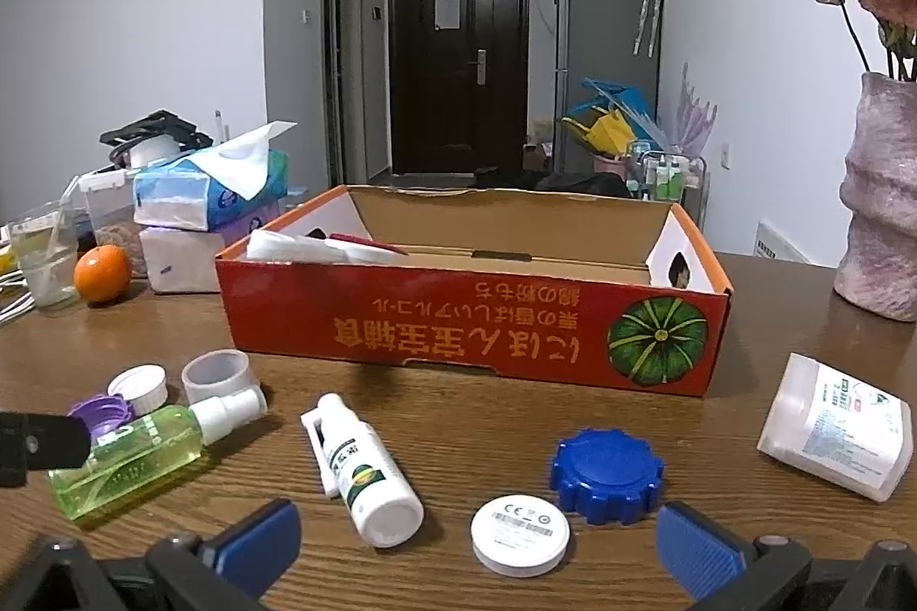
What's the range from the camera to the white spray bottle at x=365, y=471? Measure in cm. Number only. 22.5
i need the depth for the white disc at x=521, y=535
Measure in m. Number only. 0.220
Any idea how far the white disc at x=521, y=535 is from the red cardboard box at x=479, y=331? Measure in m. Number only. 0.141
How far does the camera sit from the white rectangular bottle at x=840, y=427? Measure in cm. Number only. 23.2
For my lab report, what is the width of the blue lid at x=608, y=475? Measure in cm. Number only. 5.4
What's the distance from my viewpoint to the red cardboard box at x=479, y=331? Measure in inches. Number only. 12.8
